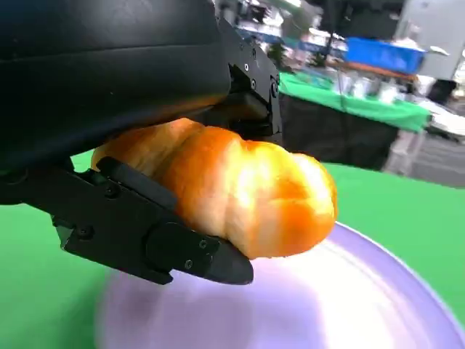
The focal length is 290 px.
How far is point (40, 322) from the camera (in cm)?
14.1
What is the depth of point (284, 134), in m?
0.902
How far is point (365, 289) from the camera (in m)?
0.189
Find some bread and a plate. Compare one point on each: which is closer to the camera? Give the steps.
Bread: at (254, 194), depth ≈ 11.1 cm
Plate: at (344, 294), depth ≈ 18.7 cm
Compare the depths: 11.1 < 18.7
Closer to the camera: bread
